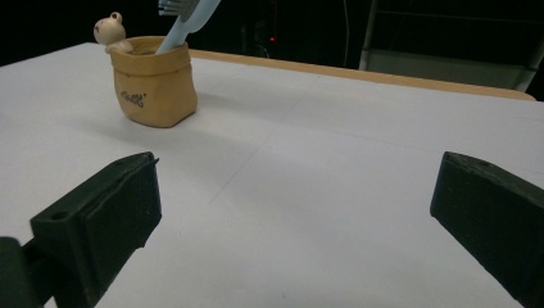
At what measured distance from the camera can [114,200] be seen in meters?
0.07

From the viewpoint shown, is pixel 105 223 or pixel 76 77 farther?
pixel 76 77

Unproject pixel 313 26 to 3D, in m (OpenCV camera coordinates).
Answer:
(0.244, -0.738, 1.608)

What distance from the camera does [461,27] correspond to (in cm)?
135.9

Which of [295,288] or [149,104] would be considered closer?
[295,288]

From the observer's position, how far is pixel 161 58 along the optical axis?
25.5cm

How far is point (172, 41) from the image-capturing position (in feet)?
0.88

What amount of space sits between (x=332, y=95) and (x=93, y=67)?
1.304 ft

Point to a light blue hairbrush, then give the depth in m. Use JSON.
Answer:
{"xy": [187, 19], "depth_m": 0.247}

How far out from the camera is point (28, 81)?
411mm

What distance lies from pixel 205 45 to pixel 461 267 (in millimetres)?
1508

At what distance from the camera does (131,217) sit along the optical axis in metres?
0.07

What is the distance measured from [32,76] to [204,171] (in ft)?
1.28

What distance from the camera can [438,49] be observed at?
1445 mm

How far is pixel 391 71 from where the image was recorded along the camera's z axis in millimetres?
1594

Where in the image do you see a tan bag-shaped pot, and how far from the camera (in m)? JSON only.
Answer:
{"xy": [153, 80], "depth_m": 0.263}

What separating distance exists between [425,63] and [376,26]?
33.3 cm

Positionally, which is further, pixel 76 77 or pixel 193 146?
pixel 76 77

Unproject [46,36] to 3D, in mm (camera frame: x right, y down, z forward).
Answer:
(-901, -470, 1110)
